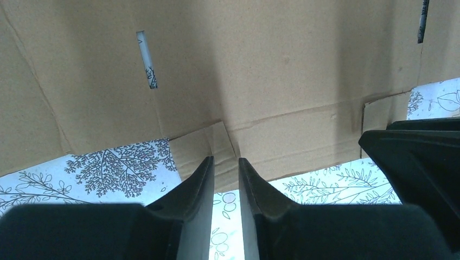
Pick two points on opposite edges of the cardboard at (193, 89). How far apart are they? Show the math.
Real span ≈ 23.4 cm
Edges: (36, 89), (409, 89)
Span in the image = 409 - 36 = 373 px
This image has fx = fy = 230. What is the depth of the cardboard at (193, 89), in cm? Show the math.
Distance from the camera = focal length × real span / span in the image = 230 × 23.4 / 373 = 14.4 cm
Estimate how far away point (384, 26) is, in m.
0.146
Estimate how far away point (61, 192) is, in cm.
14.1
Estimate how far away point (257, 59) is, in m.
0.137
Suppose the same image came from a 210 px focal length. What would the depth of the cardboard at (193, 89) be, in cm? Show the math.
Distance from the camera = focal length × real span / span in the image = 210 × 23.4 / 373 = 13.2 cm
